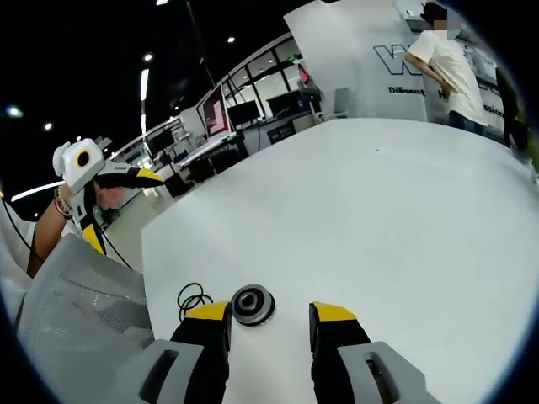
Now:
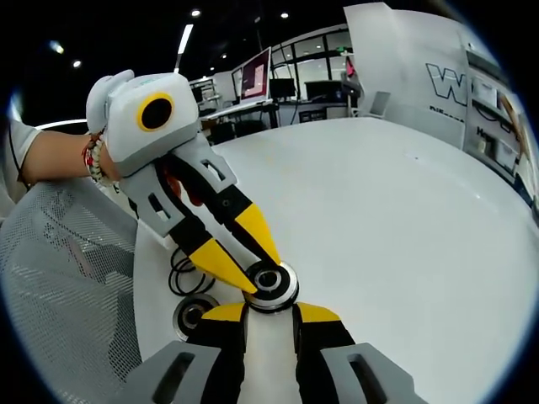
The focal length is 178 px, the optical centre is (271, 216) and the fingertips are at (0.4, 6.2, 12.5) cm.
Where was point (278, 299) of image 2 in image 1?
[257, 315]
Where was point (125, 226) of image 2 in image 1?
[132, 282]
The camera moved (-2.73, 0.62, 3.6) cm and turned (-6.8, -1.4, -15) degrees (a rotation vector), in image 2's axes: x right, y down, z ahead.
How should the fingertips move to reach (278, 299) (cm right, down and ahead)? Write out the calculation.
Match in image 1: (257, 315)
Lens distortion: too large to triangulate
Depth by eye ~ 11.1 cm
Right of the camera ~ 0.5 cm
Down from the camera ~ 5.7 cm
Offset = (right, down, depth) - fingertips = (0.5, 5.7, 11.1) - (0.4, 6.2, 12.5) = (0.1, -0.5, -1.4) cm
Between the fingers? yes
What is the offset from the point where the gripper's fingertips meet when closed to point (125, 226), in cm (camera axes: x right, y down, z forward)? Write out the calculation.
Match in image 1: (132, 282)
Lens distortion: too large to triangulate
Depth by eye ~ 22.5 cm
Right of the camera ~ -24.3 cm
Down from the camera ~ 1.8 cm
Offset = (right, down, depth) - fingertips = (-24.3, 1.8, 22.5) - (0.4, 6.2, 12.5) = (-24.7, -4.4, 10.0) cm
Between the fingers? no
